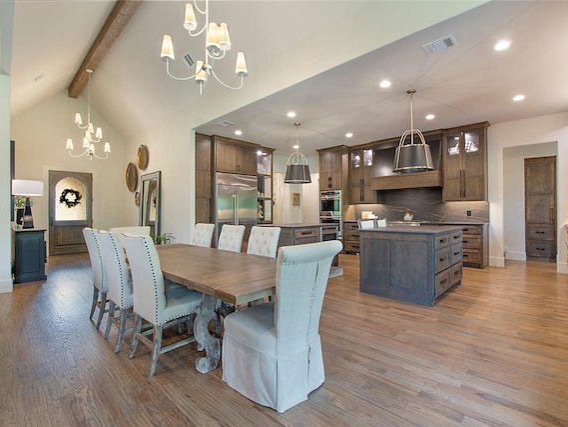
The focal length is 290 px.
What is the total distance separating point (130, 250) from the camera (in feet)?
6.96

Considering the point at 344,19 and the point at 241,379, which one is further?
the point at 344,19

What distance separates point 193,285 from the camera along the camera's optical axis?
181 cm

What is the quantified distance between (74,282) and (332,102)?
4.96m

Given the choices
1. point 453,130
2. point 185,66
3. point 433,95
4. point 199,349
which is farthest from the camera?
point 453,130

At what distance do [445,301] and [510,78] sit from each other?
114 inches

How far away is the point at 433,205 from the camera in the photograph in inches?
247

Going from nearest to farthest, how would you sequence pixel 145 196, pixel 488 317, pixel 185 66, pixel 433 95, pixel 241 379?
pixel 241 379 → pixel 488 317 → pixel 433 95 → pixel 185 66 → pixel 145 196

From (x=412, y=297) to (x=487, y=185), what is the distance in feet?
11.4

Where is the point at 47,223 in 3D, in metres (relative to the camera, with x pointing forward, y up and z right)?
(7.51, -0.25, -6.00)

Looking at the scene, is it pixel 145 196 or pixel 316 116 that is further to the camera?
pixel 145 196

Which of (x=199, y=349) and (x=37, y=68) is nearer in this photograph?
(x=199, y=349)

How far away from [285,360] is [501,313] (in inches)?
106

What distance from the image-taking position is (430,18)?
2.49m

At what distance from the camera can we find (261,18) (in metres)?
3.46

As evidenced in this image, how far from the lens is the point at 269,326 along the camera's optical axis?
5.47 feet

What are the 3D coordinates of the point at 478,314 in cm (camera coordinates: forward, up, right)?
(295, -106, 205)

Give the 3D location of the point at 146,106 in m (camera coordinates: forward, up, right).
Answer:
(6.44, 2.35, -3.02)

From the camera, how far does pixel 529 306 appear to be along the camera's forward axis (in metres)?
3.15

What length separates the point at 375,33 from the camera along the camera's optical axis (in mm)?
2841

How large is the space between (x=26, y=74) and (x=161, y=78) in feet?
7.10

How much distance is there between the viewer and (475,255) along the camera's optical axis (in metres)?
5.27

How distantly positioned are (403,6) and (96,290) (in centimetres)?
415
